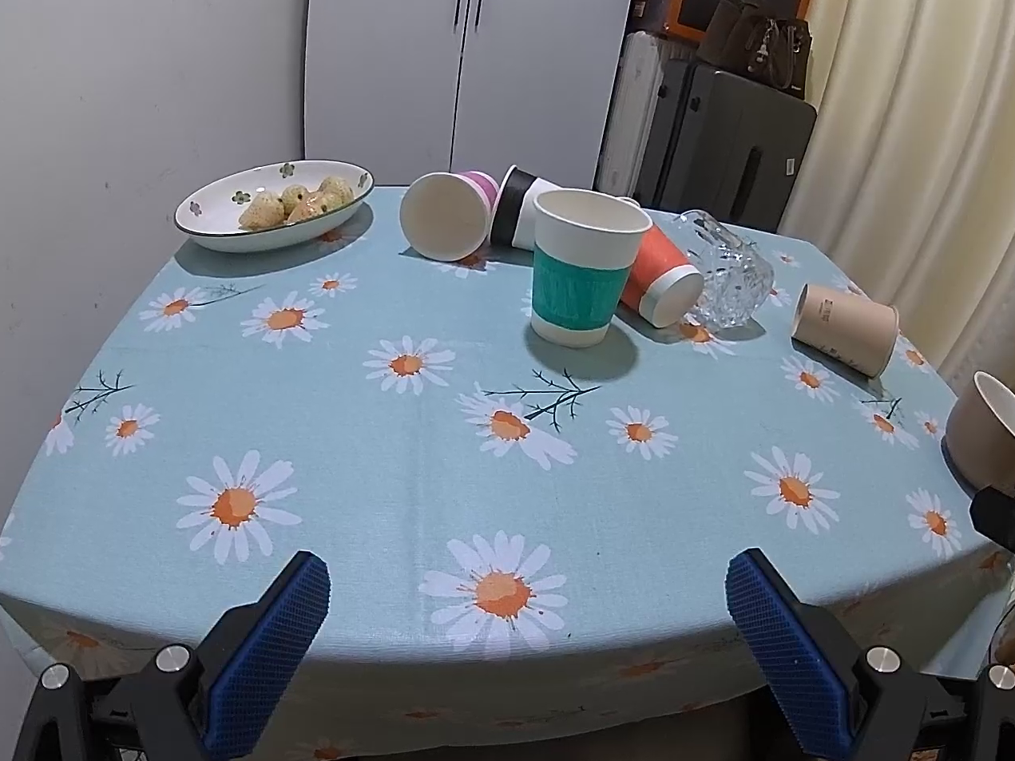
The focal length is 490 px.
To widen the gap between the plain brown paper cup at [846, 326] and the teal-banded cup at [588, 232] by nudging only the teal-banded cup at [588, 232], which side of the teal-banded cup at [588, 232] do you touch, left or right, in the camera's view?

right

To decrease the gap between the teal-banded cup at [588, 232] and the plain brown paper cup at [846, 326] by moving only the teal-banded cup at [588, 232], do I sweep it right or left in the image?

right

With a dark bar growing down from the image's top, would the plain brown paper cup at [846, 326] stay uncovered longer than the pink cup at [446, 211]?

yes

